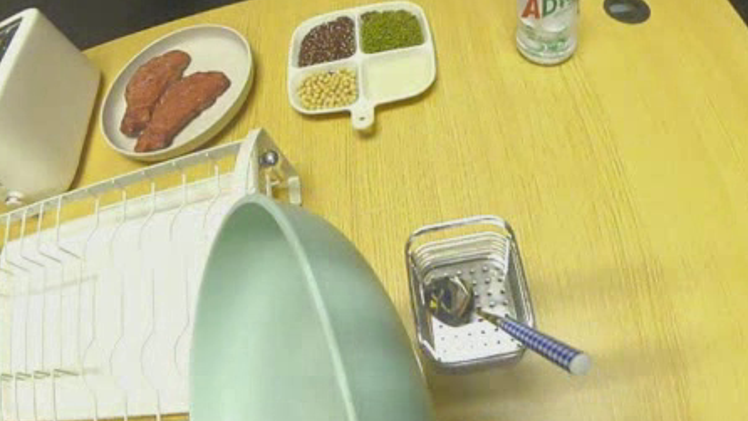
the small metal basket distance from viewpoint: 397 mm
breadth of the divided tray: 154 mm
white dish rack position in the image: <74, 302>
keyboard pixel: Not in the image
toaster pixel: <14, 104>
